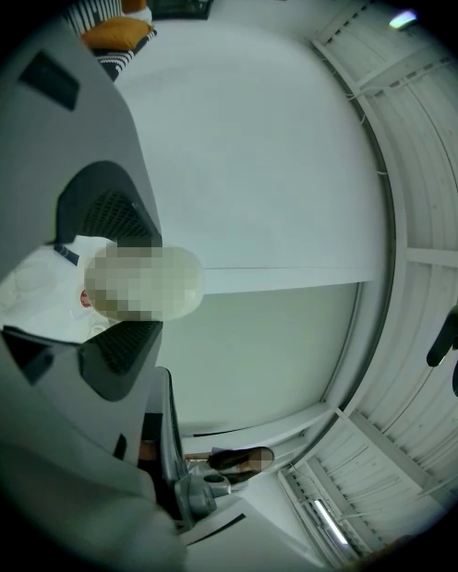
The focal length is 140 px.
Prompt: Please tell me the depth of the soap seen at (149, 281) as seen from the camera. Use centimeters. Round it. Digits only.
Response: 8

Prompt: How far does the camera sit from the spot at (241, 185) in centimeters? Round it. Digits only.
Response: 50

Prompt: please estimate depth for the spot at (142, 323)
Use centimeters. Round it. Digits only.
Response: 8

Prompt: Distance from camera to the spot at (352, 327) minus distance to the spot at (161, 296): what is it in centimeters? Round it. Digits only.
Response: 106

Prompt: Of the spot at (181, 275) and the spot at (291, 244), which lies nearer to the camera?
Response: spot at (181, 275)

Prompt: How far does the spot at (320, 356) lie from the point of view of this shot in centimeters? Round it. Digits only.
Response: 113

